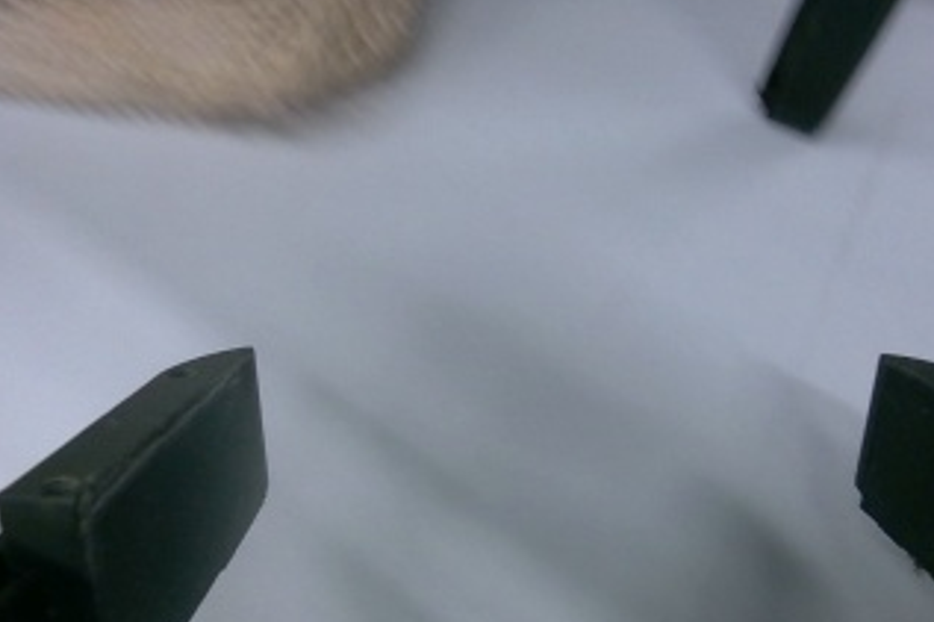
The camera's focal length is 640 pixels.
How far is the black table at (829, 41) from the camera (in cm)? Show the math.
Physical size ~ 1.7 cm
Opposite edges: (793, 19), (861, 60)
Apparent size = sqrt((861 - 793)**2 + (60 - 19)**2) = 79 px
Depth = focal length * physical size / apparent size = 640 * 1.7 / 79 = 13.8 cm
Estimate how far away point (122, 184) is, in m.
0.14
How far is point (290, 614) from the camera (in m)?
0.10
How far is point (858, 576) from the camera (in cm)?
10.4
